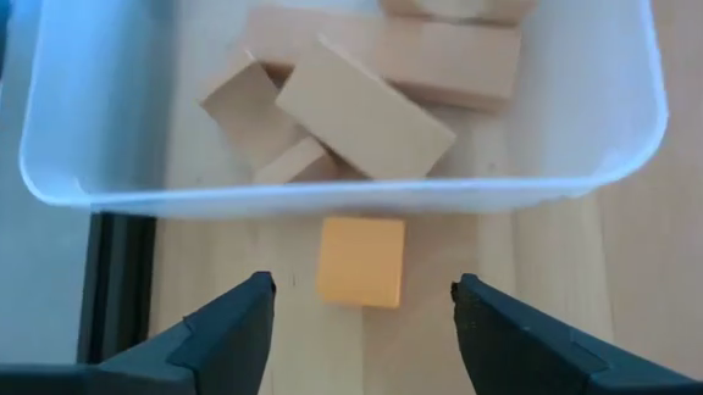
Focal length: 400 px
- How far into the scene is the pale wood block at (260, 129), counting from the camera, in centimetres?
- 17.1 cm.
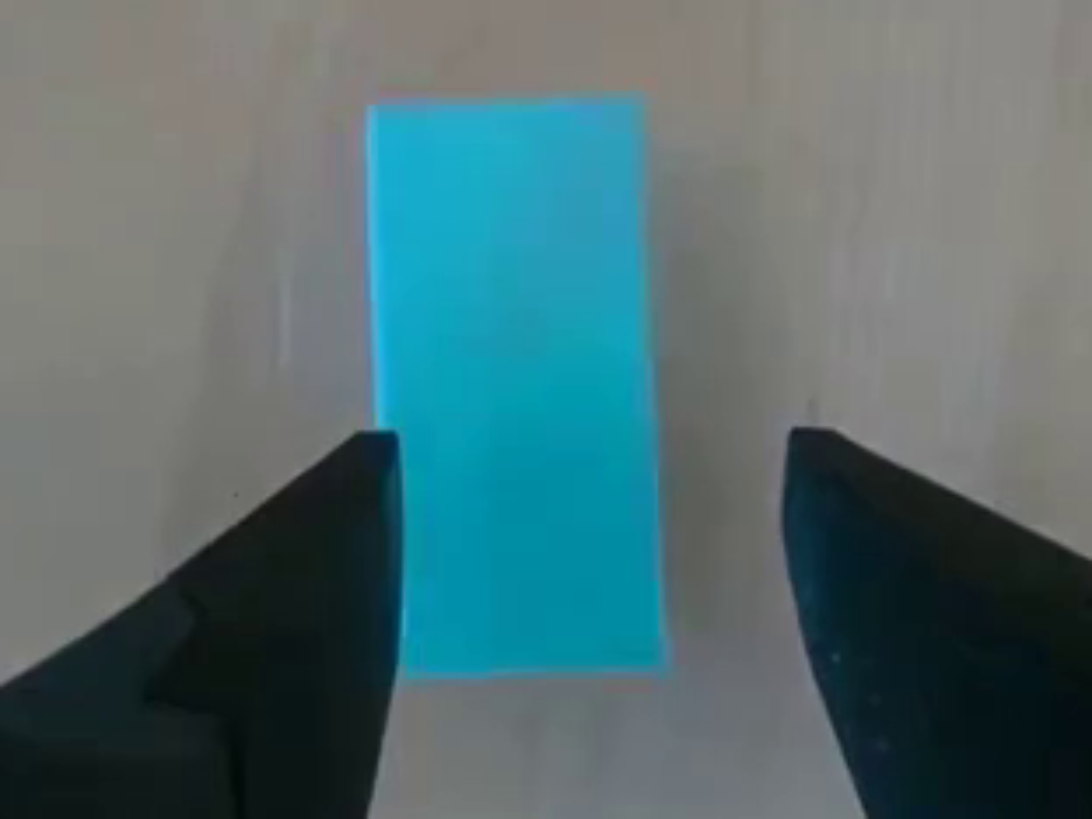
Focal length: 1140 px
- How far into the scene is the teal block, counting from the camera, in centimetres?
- 11.7 cm.
